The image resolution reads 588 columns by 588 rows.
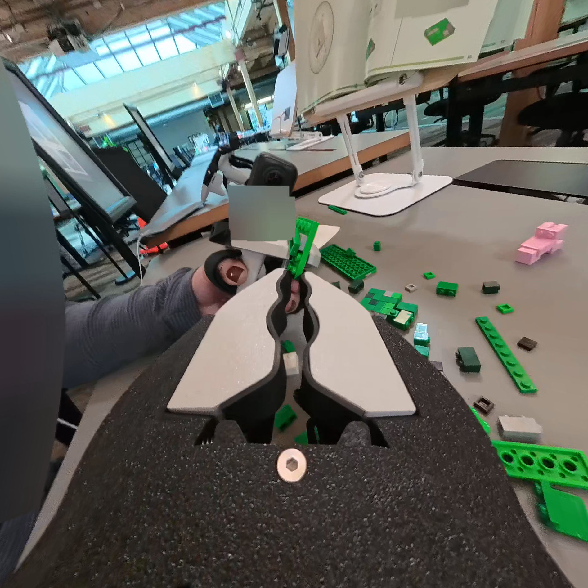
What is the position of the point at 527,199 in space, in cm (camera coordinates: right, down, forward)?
(30.0, -12.3, 32.1)

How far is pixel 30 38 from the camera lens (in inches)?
146.97

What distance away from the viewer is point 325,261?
0.340m

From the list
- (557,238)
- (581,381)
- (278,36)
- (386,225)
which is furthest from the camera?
(278,36)

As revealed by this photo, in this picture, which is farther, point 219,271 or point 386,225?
point 386,225

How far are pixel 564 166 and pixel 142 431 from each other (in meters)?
0.563

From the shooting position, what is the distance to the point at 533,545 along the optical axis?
0.142 ft

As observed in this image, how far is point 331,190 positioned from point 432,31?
0.334m

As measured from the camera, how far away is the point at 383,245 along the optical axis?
1.109 feet

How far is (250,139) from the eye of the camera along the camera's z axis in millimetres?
3788

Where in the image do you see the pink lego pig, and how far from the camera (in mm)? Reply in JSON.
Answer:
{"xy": [541, 243], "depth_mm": 229}

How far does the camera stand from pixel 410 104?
37.3 centimetres

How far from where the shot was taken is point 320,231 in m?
0.418

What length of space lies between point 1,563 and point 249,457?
284 millimetres

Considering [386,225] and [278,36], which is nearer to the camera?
[386,225]

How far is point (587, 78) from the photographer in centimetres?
143.2

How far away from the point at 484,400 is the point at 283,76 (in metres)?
1.286

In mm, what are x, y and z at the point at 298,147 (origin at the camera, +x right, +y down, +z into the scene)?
(16, -646, 1090)
